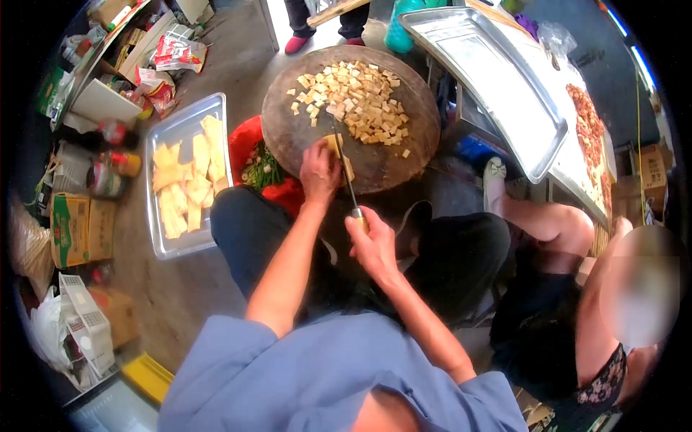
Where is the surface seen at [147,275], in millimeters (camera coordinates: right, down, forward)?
(-976, 264, 741)

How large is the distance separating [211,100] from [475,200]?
106.5 centimetres

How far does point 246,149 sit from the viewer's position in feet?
2.064

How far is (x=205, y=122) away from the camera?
50.3cm

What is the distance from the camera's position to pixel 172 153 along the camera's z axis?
0.481m

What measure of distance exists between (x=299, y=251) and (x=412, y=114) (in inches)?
17.53

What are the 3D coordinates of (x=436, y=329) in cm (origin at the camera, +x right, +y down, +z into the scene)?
(15.2, 17.9, 31.2)

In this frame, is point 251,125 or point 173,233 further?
point 251,125

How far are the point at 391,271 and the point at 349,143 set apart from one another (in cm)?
32.3

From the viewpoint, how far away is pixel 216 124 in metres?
0.506

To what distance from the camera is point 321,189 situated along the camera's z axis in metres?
0.433

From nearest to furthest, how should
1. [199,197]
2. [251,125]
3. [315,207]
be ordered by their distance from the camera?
[315,207]
[199,197]
[251,125]

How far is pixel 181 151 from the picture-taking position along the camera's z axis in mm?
497

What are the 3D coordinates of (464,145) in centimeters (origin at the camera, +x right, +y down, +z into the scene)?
(48.2, -30.5, 75.9)

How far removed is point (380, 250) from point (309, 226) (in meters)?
0.143

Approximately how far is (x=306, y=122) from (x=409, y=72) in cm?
34.2

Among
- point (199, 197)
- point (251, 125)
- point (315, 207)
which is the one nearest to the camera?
point (315, 207)

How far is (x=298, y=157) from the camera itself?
49.1 cm

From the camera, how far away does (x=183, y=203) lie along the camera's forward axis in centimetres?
48.2

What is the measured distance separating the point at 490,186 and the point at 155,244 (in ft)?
3.685

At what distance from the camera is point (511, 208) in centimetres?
60.5
